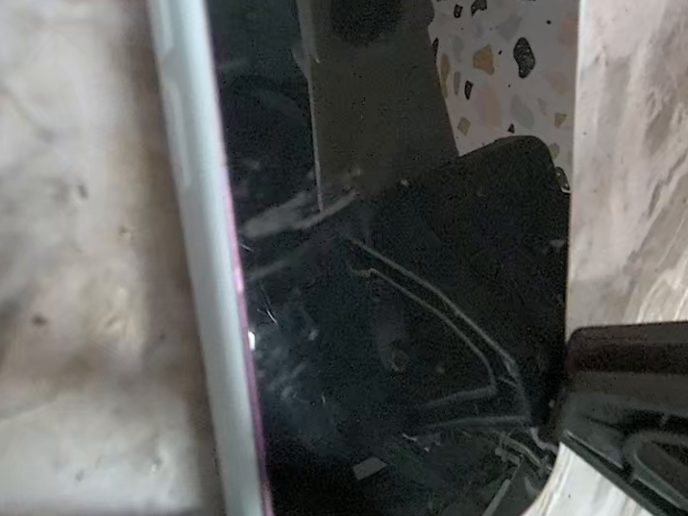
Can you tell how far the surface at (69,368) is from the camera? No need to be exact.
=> 7 cm.
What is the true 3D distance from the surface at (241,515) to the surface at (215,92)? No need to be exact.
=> Estimated: 5 cm.
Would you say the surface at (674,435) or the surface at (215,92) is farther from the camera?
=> The farther one is the surface at (674,435).
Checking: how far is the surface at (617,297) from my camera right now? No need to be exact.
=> I'd estimate 17 cm.
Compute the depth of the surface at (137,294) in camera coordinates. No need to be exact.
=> Roughly 8 cm from the viewpoint.
